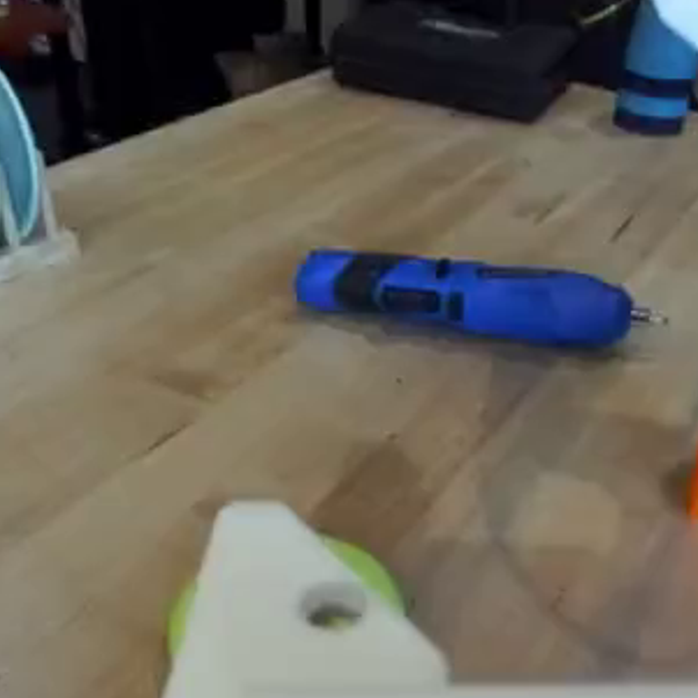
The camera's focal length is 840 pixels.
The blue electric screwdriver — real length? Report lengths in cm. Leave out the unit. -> 23.4
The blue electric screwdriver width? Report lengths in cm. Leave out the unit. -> 4.3
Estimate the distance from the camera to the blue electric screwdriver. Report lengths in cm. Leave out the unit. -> 50.0
